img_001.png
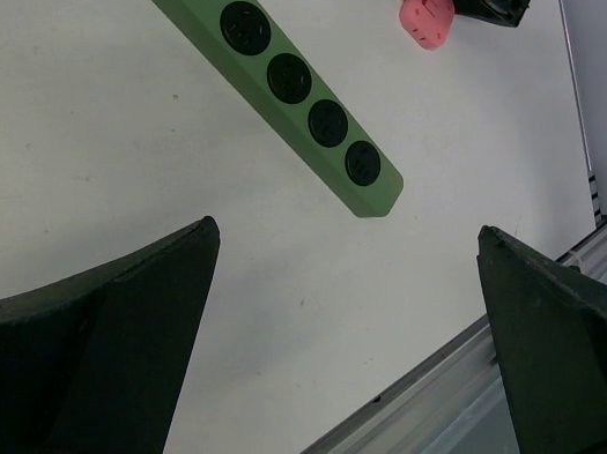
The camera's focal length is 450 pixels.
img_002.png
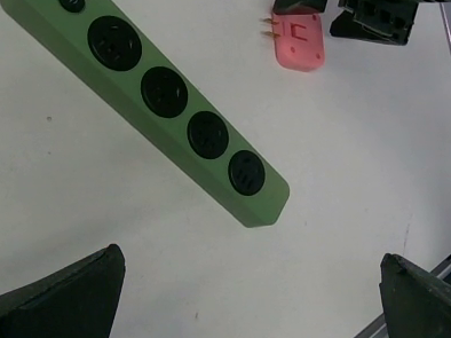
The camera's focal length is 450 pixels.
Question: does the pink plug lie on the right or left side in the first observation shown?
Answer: Right

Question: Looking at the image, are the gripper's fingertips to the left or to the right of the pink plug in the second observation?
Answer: Left

